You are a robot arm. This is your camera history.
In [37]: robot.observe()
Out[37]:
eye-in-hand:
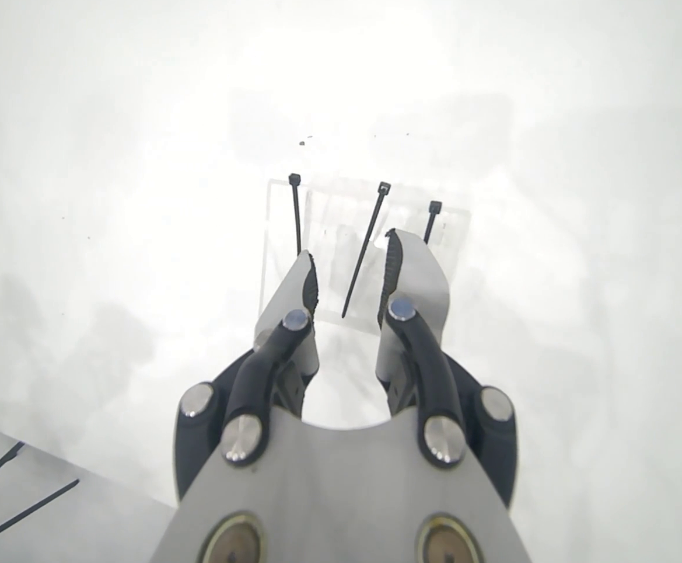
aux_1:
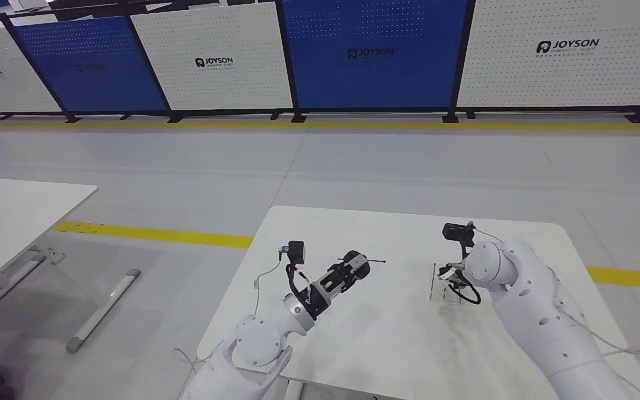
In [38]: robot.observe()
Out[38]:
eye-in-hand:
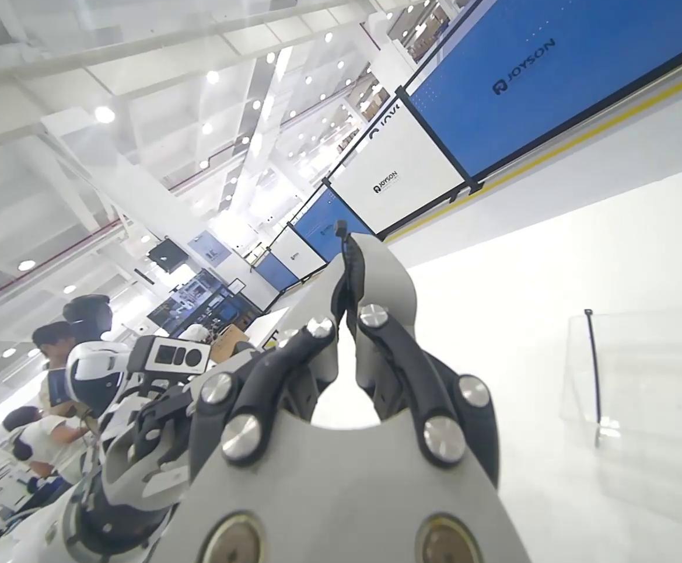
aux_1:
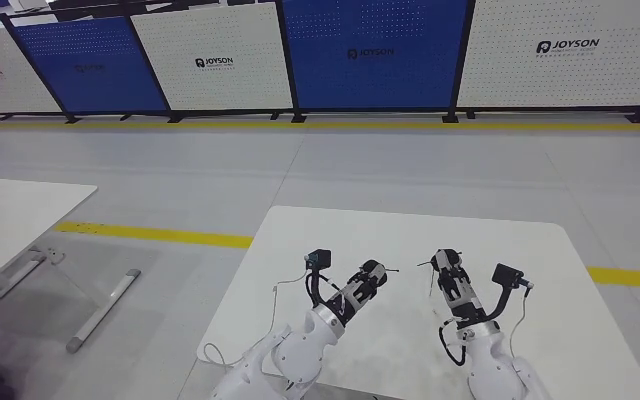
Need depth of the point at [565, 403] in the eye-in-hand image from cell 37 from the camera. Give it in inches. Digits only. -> 6.2
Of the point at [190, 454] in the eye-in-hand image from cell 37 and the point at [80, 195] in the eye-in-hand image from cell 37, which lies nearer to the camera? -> point at [190, 454] in the eye-in-hand image from cell 37
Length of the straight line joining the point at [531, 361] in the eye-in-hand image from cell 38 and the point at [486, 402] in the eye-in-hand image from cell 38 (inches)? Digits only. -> 10.2
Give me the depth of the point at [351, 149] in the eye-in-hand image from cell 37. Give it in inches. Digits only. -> 5.7
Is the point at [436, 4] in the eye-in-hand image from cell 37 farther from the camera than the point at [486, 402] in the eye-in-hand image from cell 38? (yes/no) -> Yes.
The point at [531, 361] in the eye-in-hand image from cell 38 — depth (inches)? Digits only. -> 10.3
